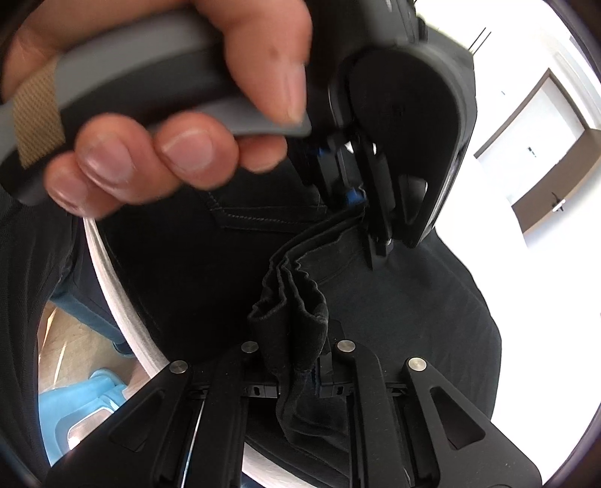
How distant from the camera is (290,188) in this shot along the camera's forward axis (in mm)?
202

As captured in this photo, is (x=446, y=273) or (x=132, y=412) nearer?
(x=132, y=412)

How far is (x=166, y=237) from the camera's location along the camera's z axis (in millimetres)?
139

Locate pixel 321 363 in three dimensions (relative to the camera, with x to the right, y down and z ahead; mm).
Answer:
(8, 41, 75)

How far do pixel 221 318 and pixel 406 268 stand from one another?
167mm

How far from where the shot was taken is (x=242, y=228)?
15.9 centimetres

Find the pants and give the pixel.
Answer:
(292, 311)

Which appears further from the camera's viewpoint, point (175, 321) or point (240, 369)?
point (175, 321)

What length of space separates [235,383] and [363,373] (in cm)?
4.0

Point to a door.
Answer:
(545, 150)

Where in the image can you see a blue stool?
(78, 405)

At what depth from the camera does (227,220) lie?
0.159m

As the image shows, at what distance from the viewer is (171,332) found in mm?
111

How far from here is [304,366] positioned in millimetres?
72

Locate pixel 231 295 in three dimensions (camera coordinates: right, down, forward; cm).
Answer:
(-3.9, 3.0, 13.4)

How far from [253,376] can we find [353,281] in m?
0.116

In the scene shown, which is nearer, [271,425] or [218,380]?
[218,380]

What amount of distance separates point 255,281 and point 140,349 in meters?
0.084

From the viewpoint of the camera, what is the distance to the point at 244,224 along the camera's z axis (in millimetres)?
161

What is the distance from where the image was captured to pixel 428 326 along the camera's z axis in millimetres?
182
